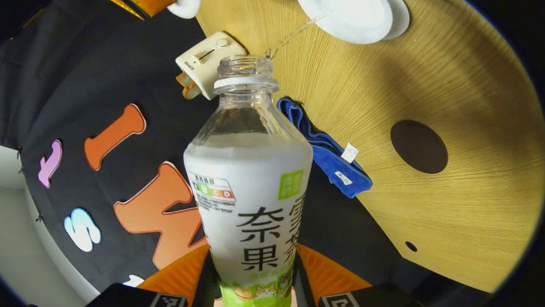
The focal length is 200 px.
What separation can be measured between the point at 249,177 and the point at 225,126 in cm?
2.8

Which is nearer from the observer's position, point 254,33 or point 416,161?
point 416,161

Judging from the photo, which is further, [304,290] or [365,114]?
[365,114]

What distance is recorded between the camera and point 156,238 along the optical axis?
501 millimetres

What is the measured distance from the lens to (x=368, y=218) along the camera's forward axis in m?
0.52

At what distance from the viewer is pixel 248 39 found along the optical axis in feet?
1.19

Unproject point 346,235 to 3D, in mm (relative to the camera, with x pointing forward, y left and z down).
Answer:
(498, -222, 265)

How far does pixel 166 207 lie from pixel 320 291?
55.7 cm

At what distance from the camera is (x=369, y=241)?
0.50m

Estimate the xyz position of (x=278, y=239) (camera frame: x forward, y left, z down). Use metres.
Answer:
(0.085, -0.004, 0.046)

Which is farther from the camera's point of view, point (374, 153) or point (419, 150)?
point (374, 153)

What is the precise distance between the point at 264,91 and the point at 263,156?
37mm

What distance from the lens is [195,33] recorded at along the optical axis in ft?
1.68

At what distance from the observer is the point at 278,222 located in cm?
8.1

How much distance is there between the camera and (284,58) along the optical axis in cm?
33.2

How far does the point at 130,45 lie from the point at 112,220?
64.9 centimetres

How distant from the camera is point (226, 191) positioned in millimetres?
72
